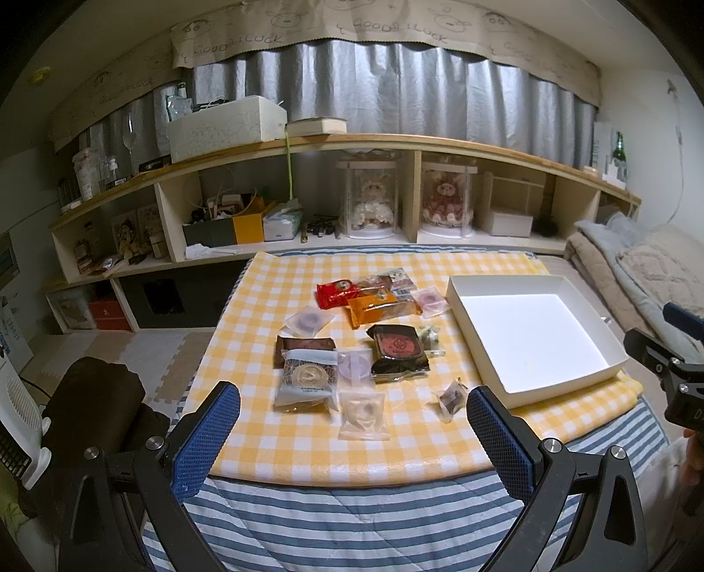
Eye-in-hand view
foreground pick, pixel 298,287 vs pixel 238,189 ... pixel 298,287
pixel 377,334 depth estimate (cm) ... 43.5
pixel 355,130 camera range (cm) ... 80.2
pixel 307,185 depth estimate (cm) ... 88.0
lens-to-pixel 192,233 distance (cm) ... 74.8
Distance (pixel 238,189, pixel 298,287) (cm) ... 54.3
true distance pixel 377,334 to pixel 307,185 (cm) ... 66.1
